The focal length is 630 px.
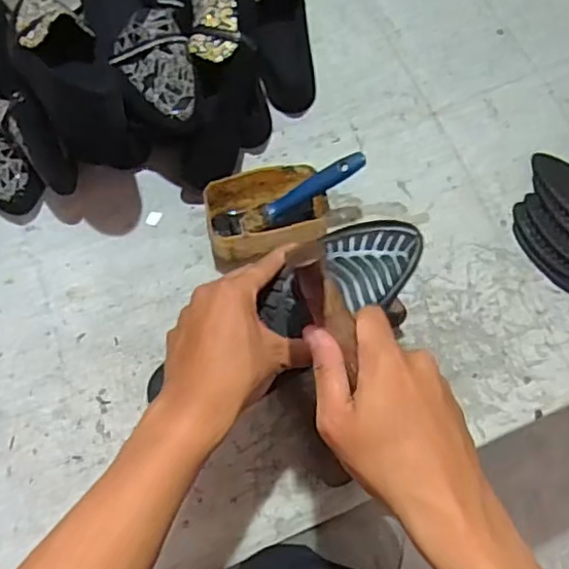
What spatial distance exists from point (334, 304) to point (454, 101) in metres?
0.464

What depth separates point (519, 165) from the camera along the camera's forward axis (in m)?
0.740

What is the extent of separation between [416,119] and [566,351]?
313mm

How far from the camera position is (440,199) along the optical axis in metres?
0.724

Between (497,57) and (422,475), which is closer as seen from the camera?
(422,475)

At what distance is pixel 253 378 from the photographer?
432 mm

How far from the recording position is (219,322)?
1.434 ft

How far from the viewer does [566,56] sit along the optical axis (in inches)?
31.03

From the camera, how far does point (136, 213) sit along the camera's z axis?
70.5 centimetres

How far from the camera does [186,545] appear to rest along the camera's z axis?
588mm

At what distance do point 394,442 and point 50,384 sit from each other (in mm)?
405

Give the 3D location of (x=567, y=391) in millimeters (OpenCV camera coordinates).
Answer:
(289, 109, 651)

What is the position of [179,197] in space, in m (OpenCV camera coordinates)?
(-0.119, -0.099, 0.712)

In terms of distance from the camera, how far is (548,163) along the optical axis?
0.734 meters

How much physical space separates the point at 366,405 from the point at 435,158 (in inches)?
17.57

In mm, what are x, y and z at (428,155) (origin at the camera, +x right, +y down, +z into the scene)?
(169, -151, 741)

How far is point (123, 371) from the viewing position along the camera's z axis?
64.3cm

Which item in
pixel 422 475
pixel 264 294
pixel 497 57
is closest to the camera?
pixel 422 475

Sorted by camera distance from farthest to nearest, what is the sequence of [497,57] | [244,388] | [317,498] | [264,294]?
[497,57], [317,498], [264,294], [244,388]

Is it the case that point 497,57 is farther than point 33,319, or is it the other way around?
point 497,57

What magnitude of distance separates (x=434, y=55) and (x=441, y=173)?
0.541 ft

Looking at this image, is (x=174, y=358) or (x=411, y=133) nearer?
(x=174, y=358)

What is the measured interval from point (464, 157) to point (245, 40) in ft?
0.934
